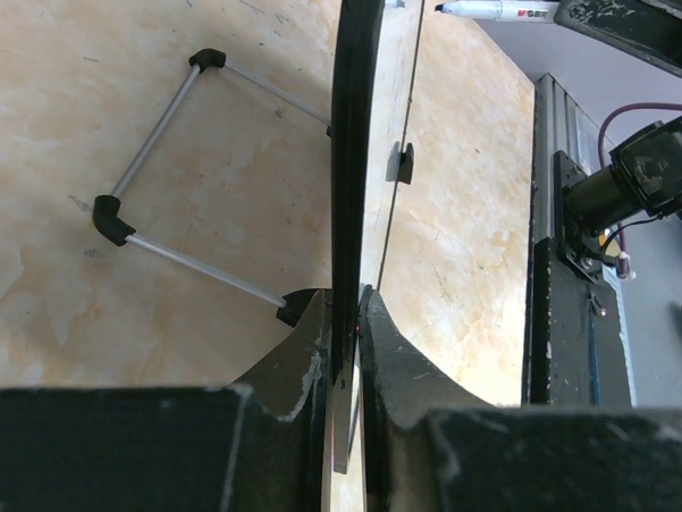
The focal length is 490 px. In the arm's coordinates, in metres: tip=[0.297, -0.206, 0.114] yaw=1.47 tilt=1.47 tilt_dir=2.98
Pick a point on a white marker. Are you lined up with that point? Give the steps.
White marker: pixel (537, 11)
Going straight down, the gripper lands at: (219, 391)
Offset right in the picture ≈ 0.083 m
Offset up in the picture ≈ 0.163 m
Picture right, in the arm's axes = (cos(yaw), sin(yaw)) = (cos(1.47), sin(1.47)) = (0.101, 0.995)
Picture up, in the arm's axes = (-sin(yaw), cos(yaw)) = (-0.995, 0.101)
Move = offset right × picture right + offset up × picture up = 0.083 × (0.101, 0.995) + 0.163 × (-0.995, 0.101) = (-0.154, 0.099) m
New position = tip + move = (0.297, -0.206) + (-0.154, 0.099) = (0.143, -0.107) m
Distance to move = √((-0.154)² + 0.099²) = 0.183 m
Lined up (within 0.02 m)? 0.183 ≥ 0.02, so no
